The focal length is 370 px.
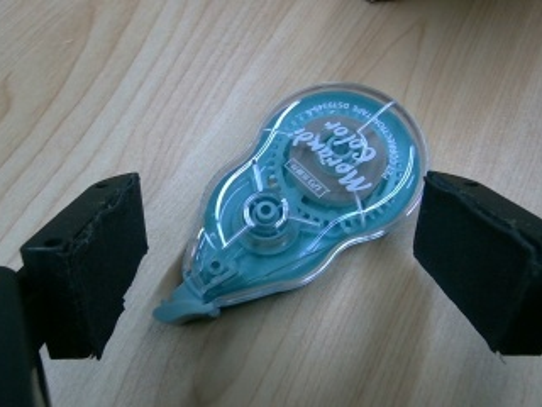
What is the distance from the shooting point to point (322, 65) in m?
0.14

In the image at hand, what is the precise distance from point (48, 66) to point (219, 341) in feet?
0.41

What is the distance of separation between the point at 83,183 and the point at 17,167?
0.087ft

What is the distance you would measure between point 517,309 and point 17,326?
0.270 ft

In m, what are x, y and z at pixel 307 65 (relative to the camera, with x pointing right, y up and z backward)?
(0.013, 0.051, -0.138)

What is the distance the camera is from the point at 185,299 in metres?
0.10

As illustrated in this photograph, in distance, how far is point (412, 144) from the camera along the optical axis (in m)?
0.11

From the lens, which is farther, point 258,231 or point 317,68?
point 317,68

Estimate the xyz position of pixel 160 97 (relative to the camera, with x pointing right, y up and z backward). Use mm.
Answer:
(-41, 39, -134)

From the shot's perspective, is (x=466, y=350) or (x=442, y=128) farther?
(x=442, y=128)

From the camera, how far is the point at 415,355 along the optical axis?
0.10 m

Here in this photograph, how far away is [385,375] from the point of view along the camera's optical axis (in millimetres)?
97

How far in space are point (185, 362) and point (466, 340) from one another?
0.250ft

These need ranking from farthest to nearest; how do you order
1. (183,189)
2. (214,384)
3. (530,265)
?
1. (183,189)
2. (214,384)
3. (530,265)

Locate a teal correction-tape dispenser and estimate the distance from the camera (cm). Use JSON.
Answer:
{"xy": [312, 195], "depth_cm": 10.6}

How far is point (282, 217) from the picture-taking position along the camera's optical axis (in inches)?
4.03

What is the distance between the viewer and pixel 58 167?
124 millimetres

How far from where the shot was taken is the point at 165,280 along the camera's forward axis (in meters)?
0.11
